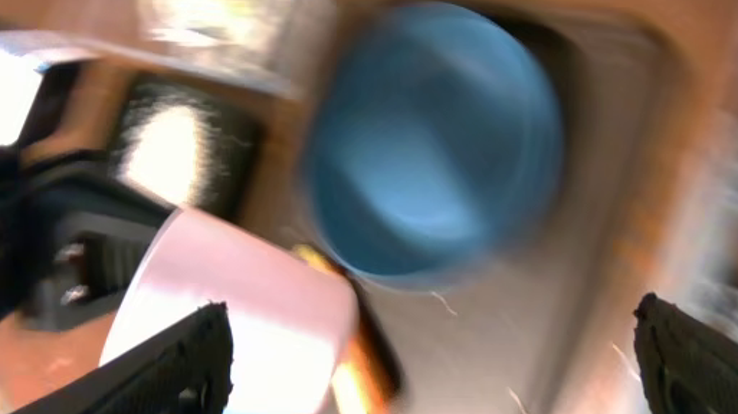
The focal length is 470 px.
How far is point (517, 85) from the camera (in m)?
0.332
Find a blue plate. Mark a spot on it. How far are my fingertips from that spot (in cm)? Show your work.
Where the fingertips would meet: at (423, 343), depth ≈ 9.5 cm
Blue plate: at (433, 154), depth ≈ 37.8 cm
Ahead = object depth - fingertip depth = 37.8 - 9.5 = 28.3 cm
Right of the fingertips ≈ 0.8 cm
Down from the fingertips ≈ -4.9 cm
Straight-line distance = √(ahead² + right² + down²) = √(28.3² + 0.8² + (-4.9)²) = 28.7 cm
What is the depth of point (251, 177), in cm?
48.5
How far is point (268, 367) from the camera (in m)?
0.175
